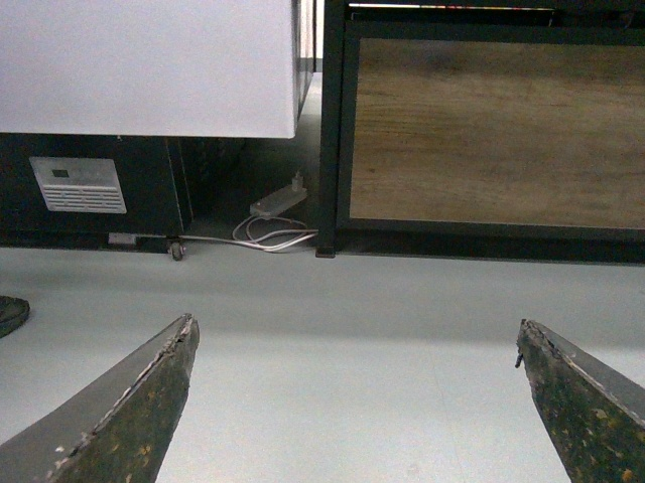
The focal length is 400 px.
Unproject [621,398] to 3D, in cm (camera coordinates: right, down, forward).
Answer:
(5.3, 2.7, 7.0)

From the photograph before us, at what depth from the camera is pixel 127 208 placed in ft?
3.324

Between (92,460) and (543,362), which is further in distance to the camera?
(543,362)

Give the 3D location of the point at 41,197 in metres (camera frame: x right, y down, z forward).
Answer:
(-0.709, -0.122, 1.007)

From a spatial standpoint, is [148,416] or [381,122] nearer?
[148,416]

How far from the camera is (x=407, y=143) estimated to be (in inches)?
35.66

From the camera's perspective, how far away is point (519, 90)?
83.9 cm

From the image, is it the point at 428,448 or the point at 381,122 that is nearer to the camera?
the point at 428,448

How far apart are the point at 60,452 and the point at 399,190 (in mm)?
950

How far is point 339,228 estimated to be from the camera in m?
1.003

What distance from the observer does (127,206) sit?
1.010 metres

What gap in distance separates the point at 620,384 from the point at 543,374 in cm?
1.7

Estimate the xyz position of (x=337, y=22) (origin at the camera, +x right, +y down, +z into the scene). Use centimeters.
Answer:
(2.9, -43.7, 78.2)

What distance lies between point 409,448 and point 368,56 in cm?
74.0

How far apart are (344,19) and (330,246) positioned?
1.678 ft

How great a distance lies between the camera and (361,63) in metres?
0.825

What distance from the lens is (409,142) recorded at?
2.967ft

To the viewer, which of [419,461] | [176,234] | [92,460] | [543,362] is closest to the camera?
[92,460]

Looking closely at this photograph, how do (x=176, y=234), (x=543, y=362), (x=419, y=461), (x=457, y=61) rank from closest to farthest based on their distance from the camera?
(x=543, y=362), (x=419, y=461), (x=457, y=61), (x=176, y=234)

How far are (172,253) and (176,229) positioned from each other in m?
0.064

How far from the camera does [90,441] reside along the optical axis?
6.1 centimetres

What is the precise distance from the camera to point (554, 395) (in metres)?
0.085

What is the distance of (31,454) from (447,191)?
3.232ft
